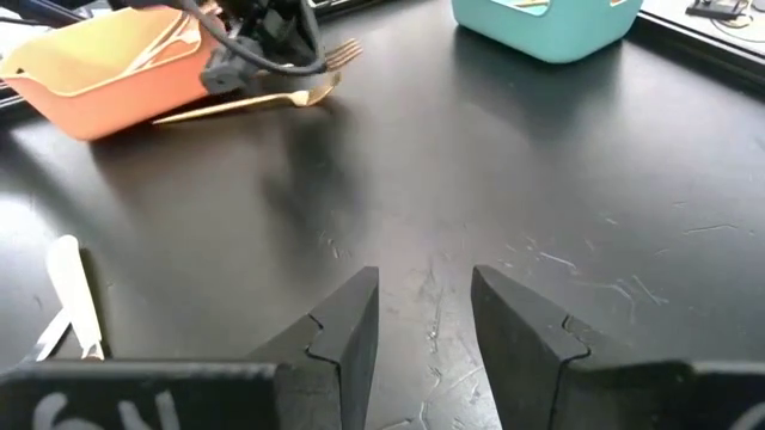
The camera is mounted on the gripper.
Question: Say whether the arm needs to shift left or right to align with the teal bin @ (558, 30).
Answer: right

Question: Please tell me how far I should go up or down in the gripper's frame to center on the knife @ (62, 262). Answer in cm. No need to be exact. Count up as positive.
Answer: -8

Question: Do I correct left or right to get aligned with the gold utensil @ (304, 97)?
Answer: left

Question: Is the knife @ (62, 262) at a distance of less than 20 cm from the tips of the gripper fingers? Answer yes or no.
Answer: No.

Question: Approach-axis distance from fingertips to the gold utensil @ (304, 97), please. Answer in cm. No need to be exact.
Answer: 34

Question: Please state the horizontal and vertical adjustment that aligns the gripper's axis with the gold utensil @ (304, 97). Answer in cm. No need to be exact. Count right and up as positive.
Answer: -10, 3

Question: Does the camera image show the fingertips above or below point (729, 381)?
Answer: Above.

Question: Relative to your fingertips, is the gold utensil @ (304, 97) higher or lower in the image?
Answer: Higher.

